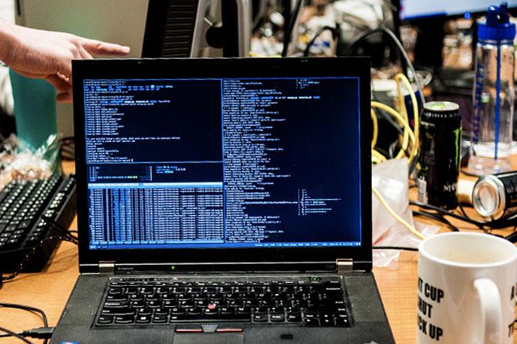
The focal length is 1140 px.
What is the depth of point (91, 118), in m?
1.388
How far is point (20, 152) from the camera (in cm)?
192.8
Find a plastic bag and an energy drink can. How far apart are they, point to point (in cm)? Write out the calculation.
Plastic bag: pixel (399, 204), depth ≈ 155.9 cm
Energy drink can: pixel (439, 154), depth ≈ 162.7 cm
Difference across the image ≈ 10.0 cm
Depth difference = 162.7 − 155.9 = 6.8 cm
Straight-line distance = √(difference across the image² + depth difference²) = √(10.0² + 6.8²) = 12.1 cm
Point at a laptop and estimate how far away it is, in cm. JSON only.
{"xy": [224, 209], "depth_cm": 139.6}
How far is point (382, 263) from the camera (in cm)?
147.9
